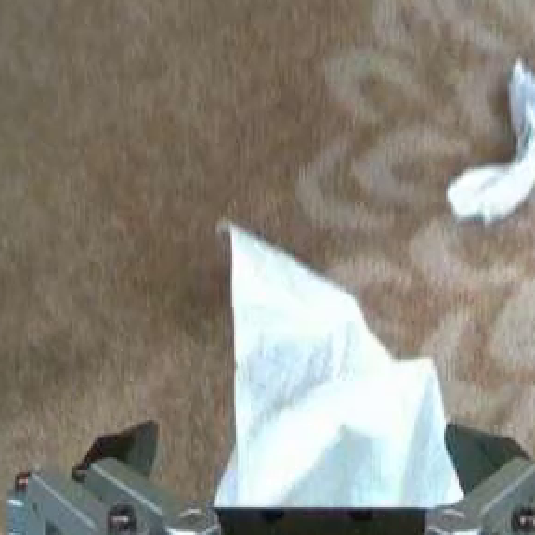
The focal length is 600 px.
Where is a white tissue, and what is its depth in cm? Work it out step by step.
Location: (322, 370)
Endpoints: (234, 365), (437, 374)
Size in the image = sqrt((437 - 234)^2 + (374 - 365)^2) = 203 px
Real size ≈ 9.3 cm
Distance = focal length * real size / size in the image = 600 * 9.3 / 203 = 27.5 cm
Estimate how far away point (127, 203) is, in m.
0.34
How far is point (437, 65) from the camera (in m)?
0.34
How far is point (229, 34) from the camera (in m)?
0.37
